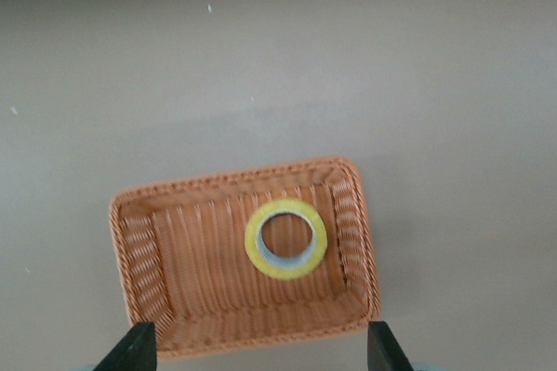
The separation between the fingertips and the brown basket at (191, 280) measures 39.9 centimetres.
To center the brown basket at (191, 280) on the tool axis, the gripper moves 13.1 centimetres to the left and 9.9 centimetres down.
